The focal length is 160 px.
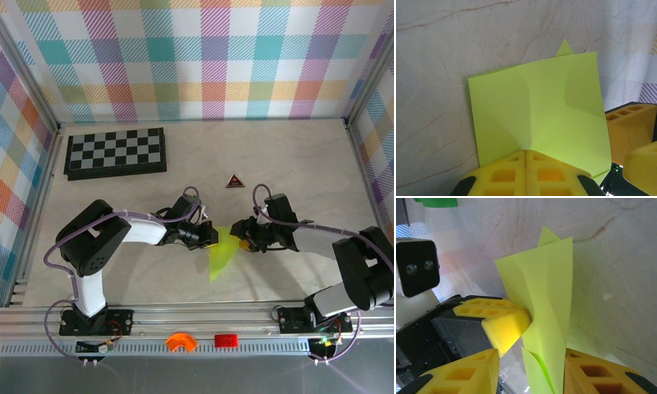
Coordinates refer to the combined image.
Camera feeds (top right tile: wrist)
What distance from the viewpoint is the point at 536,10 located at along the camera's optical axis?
0.07 m

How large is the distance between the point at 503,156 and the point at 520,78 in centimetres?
3.9

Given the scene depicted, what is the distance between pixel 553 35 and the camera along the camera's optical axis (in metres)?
0.09

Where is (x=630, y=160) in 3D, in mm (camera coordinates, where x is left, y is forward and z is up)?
(-54, 80, -32)

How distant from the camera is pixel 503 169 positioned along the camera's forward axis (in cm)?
7.0

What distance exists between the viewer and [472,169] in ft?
0.23

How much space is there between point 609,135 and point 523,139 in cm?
7.4

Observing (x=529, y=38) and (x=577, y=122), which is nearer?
(x=529, y=38)

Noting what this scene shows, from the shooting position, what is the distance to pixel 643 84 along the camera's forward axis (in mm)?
513

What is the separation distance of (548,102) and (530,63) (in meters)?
0.03

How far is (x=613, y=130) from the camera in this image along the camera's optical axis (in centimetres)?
12.0

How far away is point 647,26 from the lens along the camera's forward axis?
298mm

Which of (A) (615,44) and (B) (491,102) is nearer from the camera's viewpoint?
(B) (491,102)

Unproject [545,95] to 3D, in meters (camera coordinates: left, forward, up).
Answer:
(-0.012, 0.090, 0.002)

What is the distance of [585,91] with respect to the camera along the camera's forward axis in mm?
110

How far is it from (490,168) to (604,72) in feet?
0.52

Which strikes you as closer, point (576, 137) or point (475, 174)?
point (475, 174)
